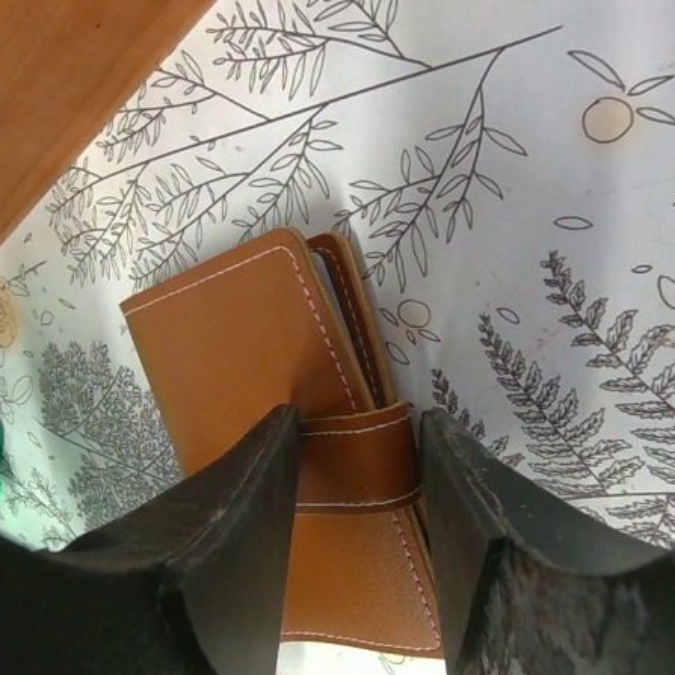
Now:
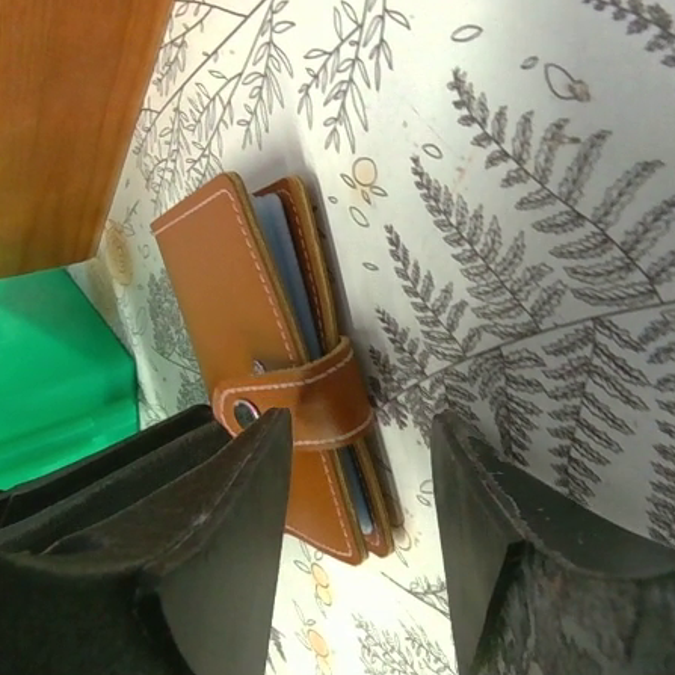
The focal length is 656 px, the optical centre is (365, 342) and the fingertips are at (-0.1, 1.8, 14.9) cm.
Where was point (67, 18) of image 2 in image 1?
[34, 81]
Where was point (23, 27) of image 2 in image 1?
out of view
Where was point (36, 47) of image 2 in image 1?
out of view
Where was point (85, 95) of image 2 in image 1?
[16, 153]
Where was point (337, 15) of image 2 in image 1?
[406, 158]
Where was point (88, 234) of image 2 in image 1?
out of view
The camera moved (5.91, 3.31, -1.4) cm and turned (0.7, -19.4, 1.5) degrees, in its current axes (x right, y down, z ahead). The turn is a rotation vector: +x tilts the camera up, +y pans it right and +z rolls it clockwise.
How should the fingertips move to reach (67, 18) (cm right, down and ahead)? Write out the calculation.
In image 1: (34, 81)
Lens distortion: small
With the camera's turn undone = (34, 81) rotated by (-0.7, 19.4, -1.5) degrees = (275, 121)
Shift in x = 275 - 67 = 208 px
Pixels from centre = 275 - 365 = -90 px
Depth = (focal length * move right - pixels from centre * move ahead) / shift = (656 * 5.91 - (-90) * (-1.4)) / 208 = (3876.96 - 126) / 208 = 3750.96 / 208 = 18.0 cm
Right of the camera ~ -8.3 cm
Down from the camera ~ -9.0 cm
Offset = (right, down, depth) - fingertips = (-8.3, -9.0, 18.0) - (-0.1, 1.8, 14.9) = (-8.2, -10.8, 3.1) cm
Between the fingers? no
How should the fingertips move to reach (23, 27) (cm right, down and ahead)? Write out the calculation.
In image 1: out of view, so can't triangulate
Depth ~ 17.5 cm
Right of the camera ~ -9.3 cm
Down from the camera ~ -8.5 cm
Offset = (right, down, depth) - fingertips = (-9.3, -8.5, 17.5) - (-0.1, 1.8, 14.9) = (-9.2, -10.3, 2.6) cm
Between the fingers? no
